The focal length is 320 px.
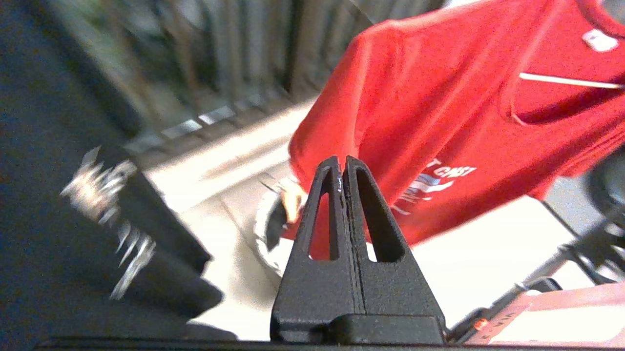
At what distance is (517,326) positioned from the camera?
37.7cm

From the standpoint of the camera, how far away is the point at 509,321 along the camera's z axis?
15.77 inches

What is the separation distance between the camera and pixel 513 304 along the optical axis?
1.458ft
